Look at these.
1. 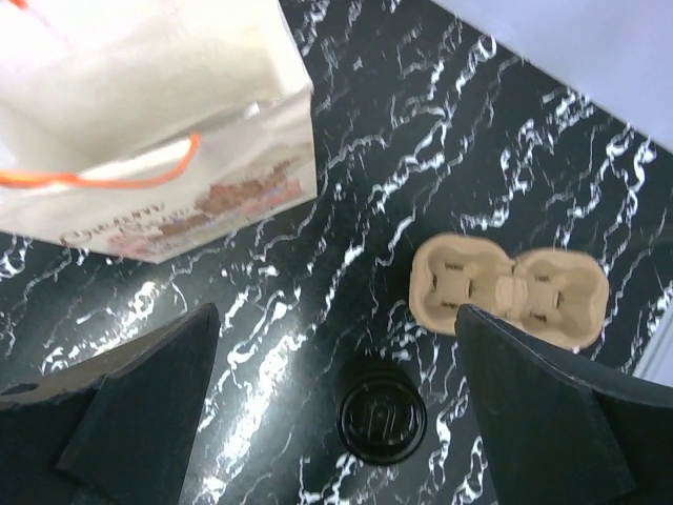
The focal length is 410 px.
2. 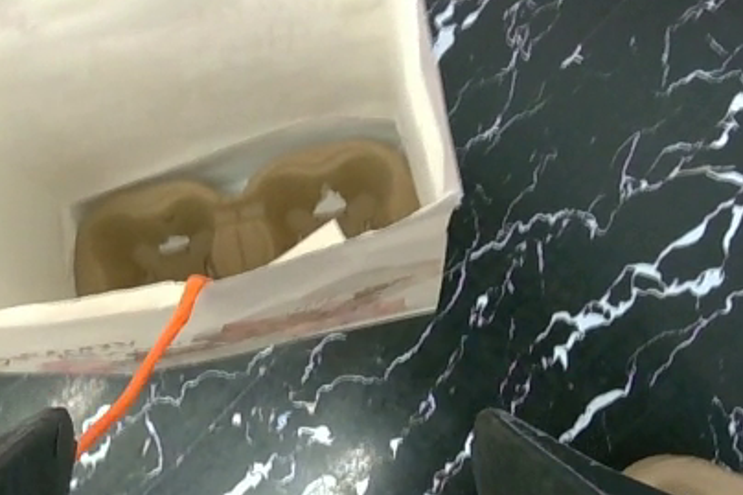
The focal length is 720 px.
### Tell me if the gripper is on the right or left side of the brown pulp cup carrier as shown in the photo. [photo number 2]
Right.

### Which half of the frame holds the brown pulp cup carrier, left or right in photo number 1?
Right.

